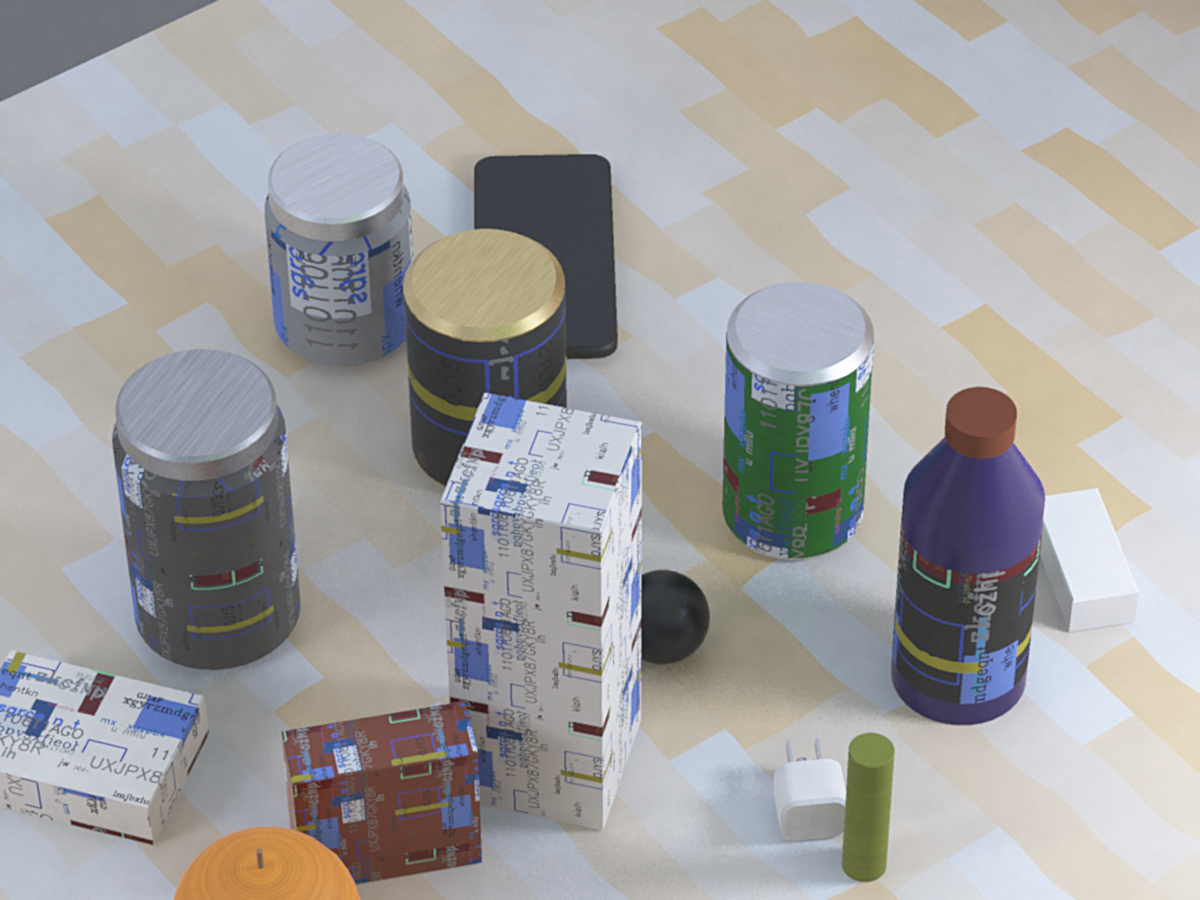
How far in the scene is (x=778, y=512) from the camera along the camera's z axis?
6.109ft

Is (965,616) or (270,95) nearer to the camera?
(965,616)

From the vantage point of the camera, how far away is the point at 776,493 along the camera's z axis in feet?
6.082

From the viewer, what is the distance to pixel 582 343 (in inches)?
77.90

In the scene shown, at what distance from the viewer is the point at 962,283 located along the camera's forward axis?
2.019m

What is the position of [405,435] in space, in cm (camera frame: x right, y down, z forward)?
(-9.3, -0.7, 194.7)

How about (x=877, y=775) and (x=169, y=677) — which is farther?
(x=169, y=677)

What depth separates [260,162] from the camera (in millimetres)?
2085

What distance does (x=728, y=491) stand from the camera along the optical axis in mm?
1881

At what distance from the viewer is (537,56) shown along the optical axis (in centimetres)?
214.2

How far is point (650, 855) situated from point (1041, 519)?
0.223 m

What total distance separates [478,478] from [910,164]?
49.4 cm

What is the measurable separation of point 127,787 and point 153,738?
2.9 centimetres

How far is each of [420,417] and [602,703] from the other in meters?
0.235

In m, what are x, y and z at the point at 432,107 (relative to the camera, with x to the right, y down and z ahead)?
(-0.087, -0.178, 2.114)

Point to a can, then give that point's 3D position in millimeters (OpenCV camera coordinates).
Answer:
(796, 419), at (88, -14, 1818)

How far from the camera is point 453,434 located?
1.888 m

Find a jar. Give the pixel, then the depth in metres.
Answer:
(206, 509), 1.761 metres

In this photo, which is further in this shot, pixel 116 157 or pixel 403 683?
pixel 116 157
